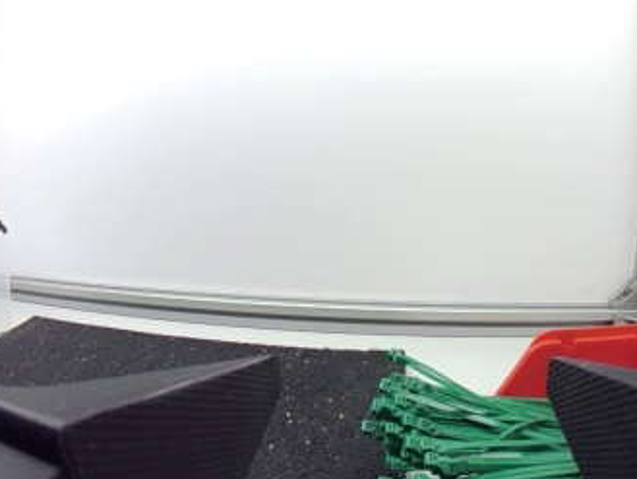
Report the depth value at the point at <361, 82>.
around 584 mm
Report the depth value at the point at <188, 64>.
around 624 mm
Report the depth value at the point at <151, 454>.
around 68 mm
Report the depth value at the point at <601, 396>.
around 77 mm
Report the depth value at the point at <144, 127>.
around 657 mm
